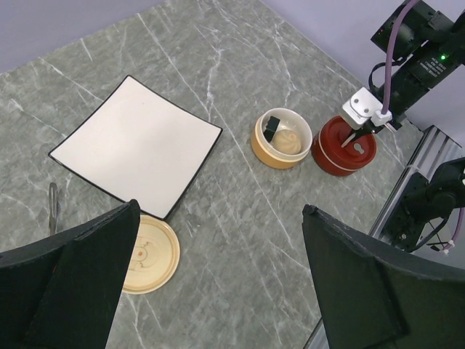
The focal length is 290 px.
Prompt: is the beige ball @ x=286, y=141 thinner than 10 centimetres across
Yes or no?
Response: Yes

Prompt: Give your best guess for how wide the beige bowl @ x=291, y=121 is. In centimeters, please. No need to be exact. Spell it out.
Response: Eleven centimetres

Prompt: From this vantage point, how far off is the beige bowl @ x=291, y=121, in centimeters? No need to be exact. Spell it out.
Response: Fifty-eight centimetres

